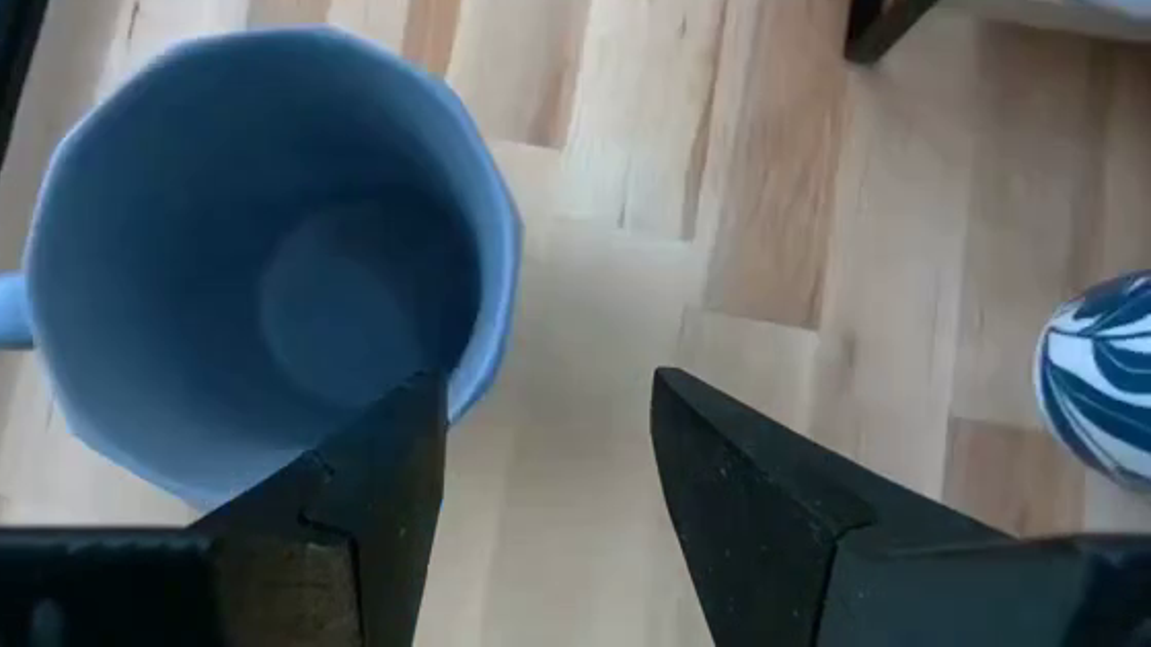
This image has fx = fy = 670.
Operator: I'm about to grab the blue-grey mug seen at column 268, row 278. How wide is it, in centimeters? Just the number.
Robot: 8.5
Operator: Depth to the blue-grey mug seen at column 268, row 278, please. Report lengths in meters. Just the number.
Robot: 0.199
